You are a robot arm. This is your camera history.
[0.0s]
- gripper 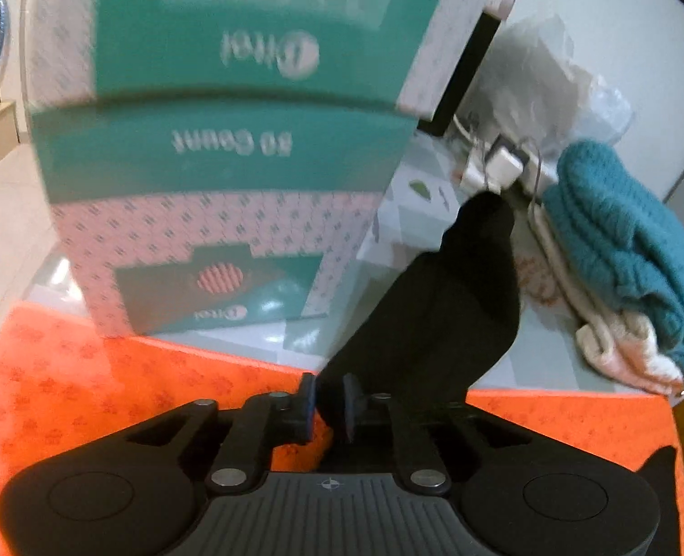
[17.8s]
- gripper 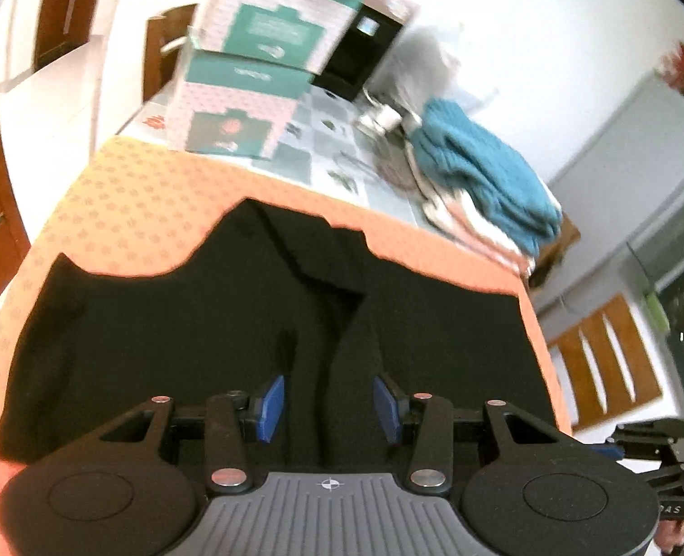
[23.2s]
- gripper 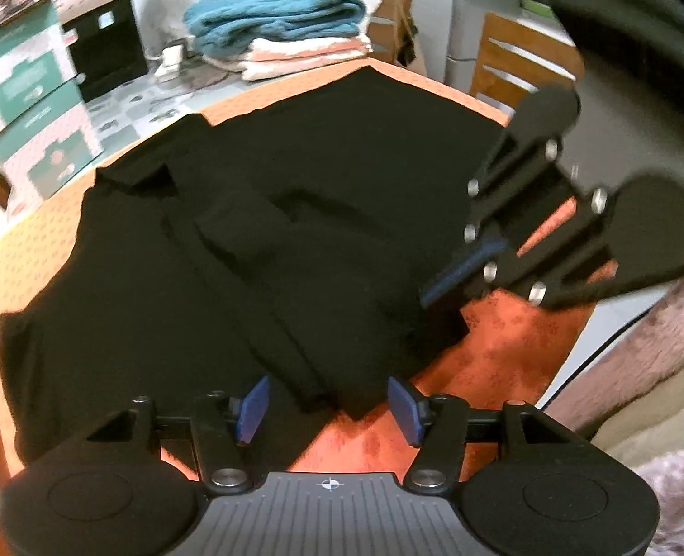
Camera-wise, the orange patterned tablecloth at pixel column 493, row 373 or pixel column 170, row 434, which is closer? Pixel column 170, row 434.
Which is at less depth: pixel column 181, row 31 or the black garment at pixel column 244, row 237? The black garment at pixel column 244, row 237.
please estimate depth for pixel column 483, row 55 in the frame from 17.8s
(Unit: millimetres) 909 millimeters.
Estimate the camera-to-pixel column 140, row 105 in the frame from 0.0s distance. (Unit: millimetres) 90 millimeters.
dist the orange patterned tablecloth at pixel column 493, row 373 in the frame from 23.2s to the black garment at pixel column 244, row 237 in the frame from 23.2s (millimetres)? 222 millimeters.
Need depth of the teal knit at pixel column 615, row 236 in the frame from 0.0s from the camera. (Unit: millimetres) 246 millimeters.
